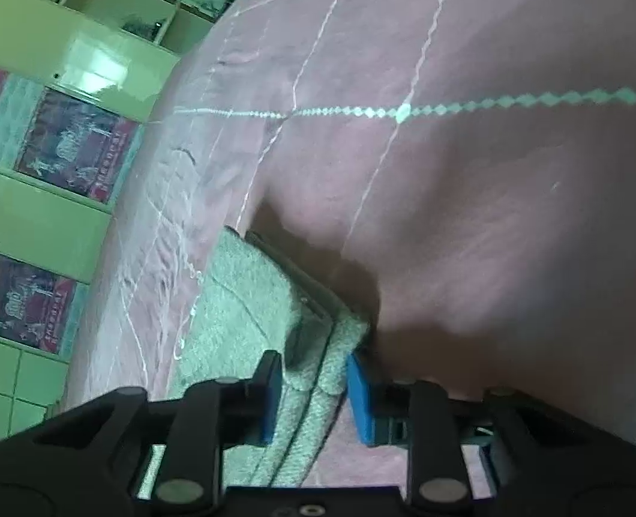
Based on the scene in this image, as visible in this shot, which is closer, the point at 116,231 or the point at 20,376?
the point at 116,231

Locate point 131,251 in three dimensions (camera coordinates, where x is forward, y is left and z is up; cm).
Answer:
(71.4, 31.8, 1.1)

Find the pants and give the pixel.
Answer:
(252, 313)

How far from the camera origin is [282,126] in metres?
0.31

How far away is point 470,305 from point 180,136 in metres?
0.58

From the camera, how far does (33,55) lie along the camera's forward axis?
58.17 inches

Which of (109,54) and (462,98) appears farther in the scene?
(109,54)

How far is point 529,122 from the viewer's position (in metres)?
0.14

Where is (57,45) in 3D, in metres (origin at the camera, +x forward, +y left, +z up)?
(1.518, 1.116, 0.914)

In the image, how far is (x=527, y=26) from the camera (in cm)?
14.8

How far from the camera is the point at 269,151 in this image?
31.5cm

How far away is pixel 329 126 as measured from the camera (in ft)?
0.83

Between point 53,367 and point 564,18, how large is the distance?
223.5cm

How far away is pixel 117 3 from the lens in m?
1.85

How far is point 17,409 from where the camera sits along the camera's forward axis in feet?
5.72

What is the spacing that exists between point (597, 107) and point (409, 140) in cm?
8.9

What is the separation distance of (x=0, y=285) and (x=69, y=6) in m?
1.30
